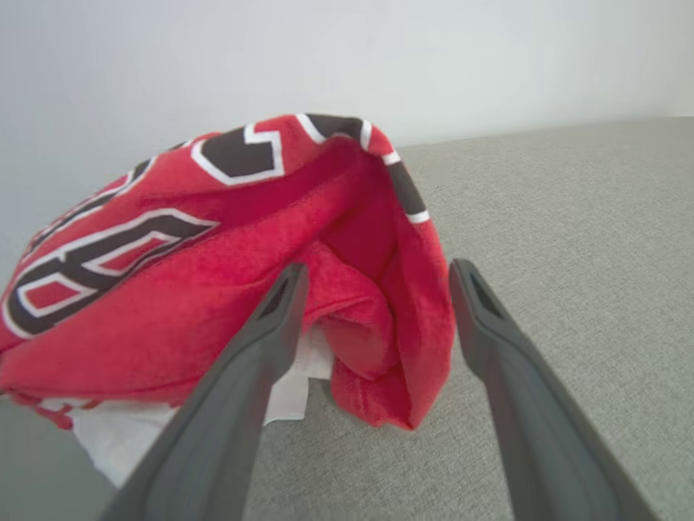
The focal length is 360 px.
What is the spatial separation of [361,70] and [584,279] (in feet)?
0.907

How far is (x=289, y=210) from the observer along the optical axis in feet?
0.390

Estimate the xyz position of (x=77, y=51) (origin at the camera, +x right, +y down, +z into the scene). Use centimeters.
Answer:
(-19.9, -15.5, 26.1)

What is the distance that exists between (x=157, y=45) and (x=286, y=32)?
10.3cm

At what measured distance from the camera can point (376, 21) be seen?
32.0cm

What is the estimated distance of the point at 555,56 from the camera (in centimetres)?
42.3

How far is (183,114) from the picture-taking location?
0.327 metres

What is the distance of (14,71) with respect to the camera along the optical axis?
256 millimetres

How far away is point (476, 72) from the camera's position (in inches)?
15.85

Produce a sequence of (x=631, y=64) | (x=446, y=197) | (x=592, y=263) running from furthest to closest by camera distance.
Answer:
(x=631, y=64) > (x=446, y=197) > (x=592, y=263)

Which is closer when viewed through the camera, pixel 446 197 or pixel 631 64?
pixel 446 197

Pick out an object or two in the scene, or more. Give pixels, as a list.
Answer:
- jersey (149,289)

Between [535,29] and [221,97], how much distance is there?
1.137 ft

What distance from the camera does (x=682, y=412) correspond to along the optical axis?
17.8 centimetres

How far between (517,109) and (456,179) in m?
0.248

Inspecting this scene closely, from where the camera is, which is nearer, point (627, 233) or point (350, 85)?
point (627, 233)

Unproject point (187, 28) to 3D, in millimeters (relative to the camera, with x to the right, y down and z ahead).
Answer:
(-123, -180, 275)

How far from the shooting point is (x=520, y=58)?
0.408 meters
